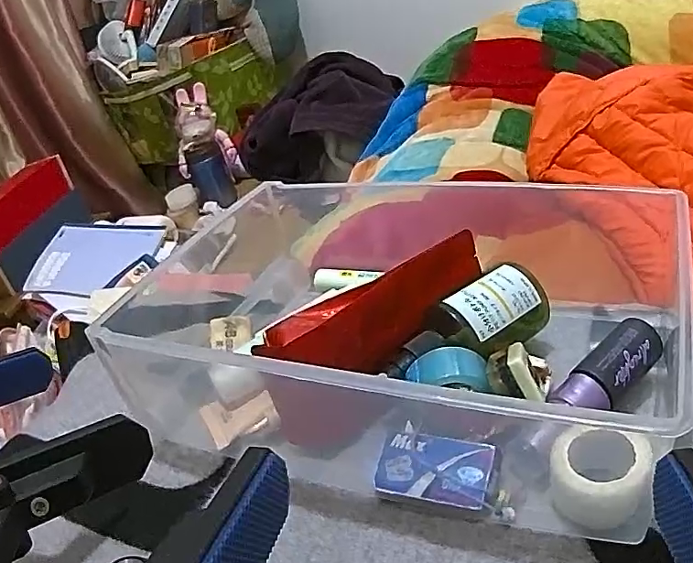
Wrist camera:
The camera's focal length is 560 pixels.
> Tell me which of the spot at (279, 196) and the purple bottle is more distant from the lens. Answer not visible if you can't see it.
The spot at (279, 196).
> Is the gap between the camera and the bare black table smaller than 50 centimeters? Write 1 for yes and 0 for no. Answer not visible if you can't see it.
not visible
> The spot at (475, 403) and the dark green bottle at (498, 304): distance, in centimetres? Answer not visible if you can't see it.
10.1 centimeters.
